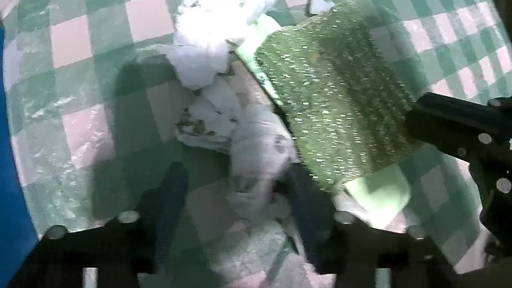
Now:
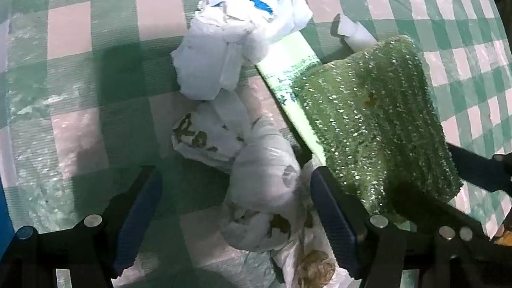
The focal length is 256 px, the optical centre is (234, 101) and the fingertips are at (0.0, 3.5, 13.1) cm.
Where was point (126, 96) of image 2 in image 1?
[126, 91]
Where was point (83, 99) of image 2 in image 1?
[88, 98]
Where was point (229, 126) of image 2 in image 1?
[222, 111]
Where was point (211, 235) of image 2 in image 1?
[216, 210]
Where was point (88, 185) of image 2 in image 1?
[99, 173]
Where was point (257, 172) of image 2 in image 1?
[253, 145]
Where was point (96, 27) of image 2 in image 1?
[94, 36]
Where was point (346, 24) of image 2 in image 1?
[317, 4]
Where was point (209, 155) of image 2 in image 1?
[208, 139]
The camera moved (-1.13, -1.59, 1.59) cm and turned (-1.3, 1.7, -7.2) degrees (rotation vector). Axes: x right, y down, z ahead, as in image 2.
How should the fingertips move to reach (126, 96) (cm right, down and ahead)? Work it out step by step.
Same point in image 1: (126, 91)
Lens distortion: small
Corrected for the turn = (126, 91) rotated by (1.3, -1.7, 7.2) degrees = (119, 71)
Disparity in y = 71 - 96 = -25 px
Pixels from centre = 71 - 101 = -30 px
Depth = (focal length · move down - pixels from centre · move ahead) / disparity = (256 · (-1.59) - (-30) · 1.59) / (-25) = (-407.04 - (-47.7)) / (-25) = -359.34 / (-25) = 14.4 cm
Right of the camera ≈ -6.5 cm
Down from the camera ≈ -0.3 cm
From the fingertips = (right, down, depth) - fingertips = (-6.5, -0.3, 14.4) - (0.0, 3.5, 13.1) = (-6.5, -3.8, 1.3) cm
Between the fingers? no
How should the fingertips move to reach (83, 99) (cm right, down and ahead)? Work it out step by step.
Same point in image 1: (88, 98)
Lens distortion: too large to triangulate
Depth ≈ 12.7 cm
Right of the camera ≈ -8.6 cm
Down from the camera ≈ -0.1 cm
From the fingertips = (right, down, depth) - fingertips = (-8.6, -0.1, 12.7) - (0.0, 3.5, 13.1) = (-8.6, -3.6, -0.4) cm
Between the fingers? no
